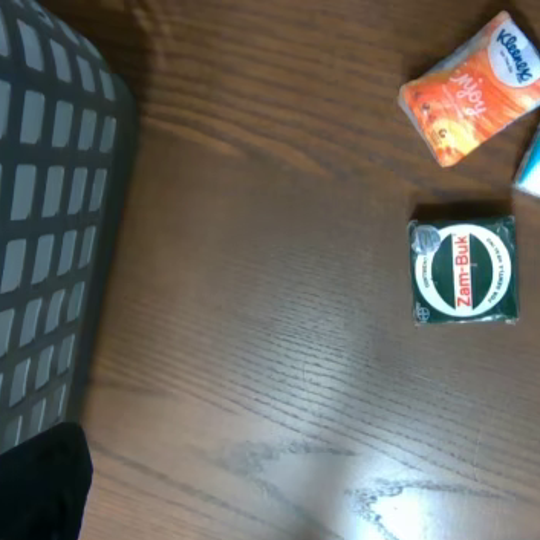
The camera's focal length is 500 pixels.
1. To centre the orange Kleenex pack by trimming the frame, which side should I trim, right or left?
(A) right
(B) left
(B) left
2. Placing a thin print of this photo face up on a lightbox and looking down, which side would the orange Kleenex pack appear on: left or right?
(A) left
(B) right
(B) right
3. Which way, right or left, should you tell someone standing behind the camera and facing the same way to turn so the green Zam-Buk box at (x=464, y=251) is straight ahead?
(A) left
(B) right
(B) right
